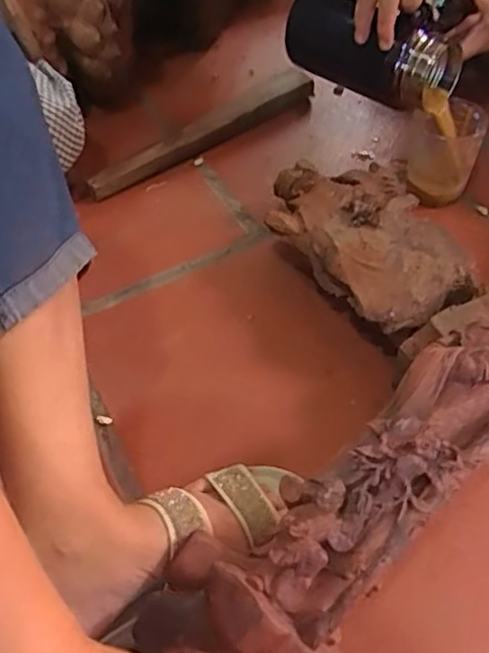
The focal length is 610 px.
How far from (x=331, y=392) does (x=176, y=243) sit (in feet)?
0.913

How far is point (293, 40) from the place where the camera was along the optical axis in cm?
77.0

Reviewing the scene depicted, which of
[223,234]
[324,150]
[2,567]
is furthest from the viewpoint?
[324,150]

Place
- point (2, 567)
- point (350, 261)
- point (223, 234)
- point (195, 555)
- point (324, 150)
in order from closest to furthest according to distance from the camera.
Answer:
point (2, 567) < point (195, 555) < point (350, 261) < point (223, 234) < point (324, 150)

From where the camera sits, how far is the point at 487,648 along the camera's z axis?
0.449 meters

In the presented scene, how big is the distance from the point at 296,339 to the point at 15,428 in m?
0.328

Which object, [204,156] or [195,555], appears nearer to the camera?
[195,555]

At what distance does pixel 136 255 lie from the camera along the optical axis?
2.412 ft

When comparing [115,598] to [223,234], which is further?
[223,234]

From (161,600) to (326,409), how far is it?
254 millimetres

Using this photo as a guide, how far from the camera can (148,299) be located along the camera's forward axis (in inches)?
27.19

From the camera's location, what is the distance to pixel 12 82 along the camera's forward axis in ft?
1.279

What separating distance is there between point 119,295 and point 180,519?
0.318 metres

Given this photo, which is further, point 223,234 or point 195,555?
point 223,234

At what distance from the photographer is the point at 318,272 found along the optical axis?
0.628 m

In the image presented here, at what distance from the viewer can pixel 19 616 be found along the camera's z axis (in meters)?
0.276

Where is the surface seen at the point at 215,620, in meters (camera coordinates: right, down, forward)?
(-0.018, 0.183, 0.373)

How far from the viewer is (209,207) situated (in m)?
0.782

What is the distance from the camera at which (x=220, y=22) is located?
107.8 cm

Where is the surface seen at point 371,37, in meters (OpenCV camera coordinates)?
(0.140, -0.315, 0.670)

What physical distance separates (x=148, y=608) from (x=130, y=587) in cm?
2.3

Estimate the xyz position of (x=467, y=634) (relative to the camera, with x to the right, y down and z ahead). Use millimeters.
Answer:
(175, 241, 455)

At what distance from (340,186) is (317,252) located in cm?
9.9
